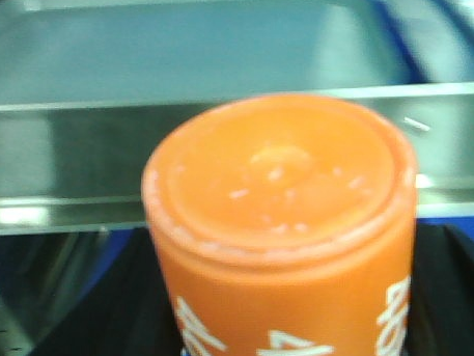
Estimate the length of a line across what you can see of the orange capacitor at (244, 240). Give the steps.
Actual span ≈ 4.2 cm
Edges: (152, 240), (414, 240)
Span in pixels = 414 - 152 = 262 px
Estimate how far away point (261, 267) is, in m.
0.070
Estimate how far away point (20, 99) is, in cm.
38.2
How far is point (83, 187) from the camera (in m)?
0.339
